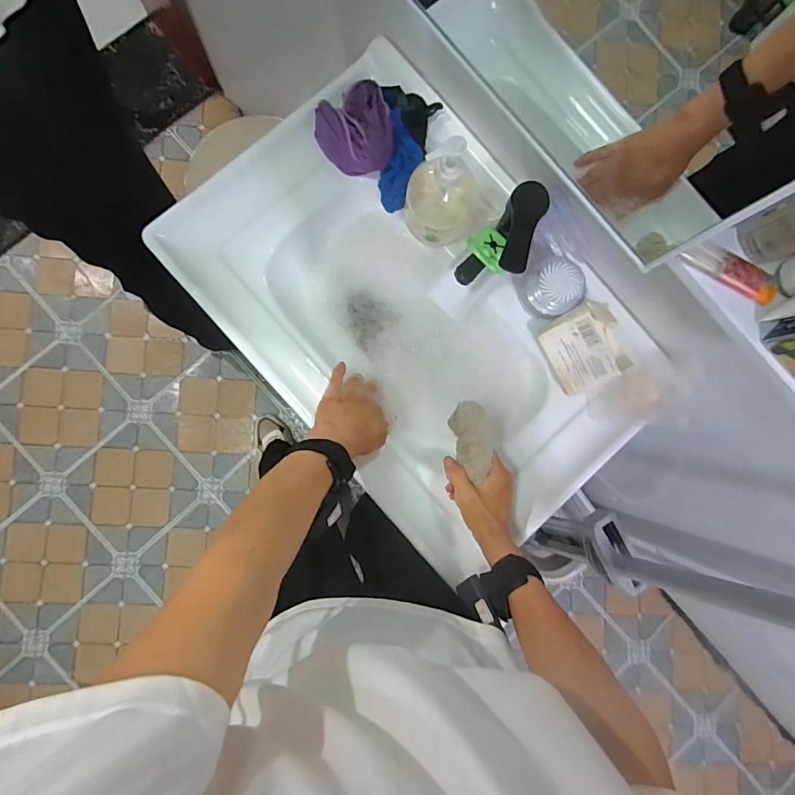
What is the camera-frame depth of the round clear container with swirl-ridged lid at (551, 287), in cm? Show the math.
Opposite edges: (517, 289), (586, 289)
Real size parallel to the image plane ≈ 8.7 cm
Apparent size = 586 − 517 = 69 px
Focal length ≈ 460 px
Depth = focal length × real size ÷ apparent size = 460 × 8.7 ÷ 69 = 58.0 cm
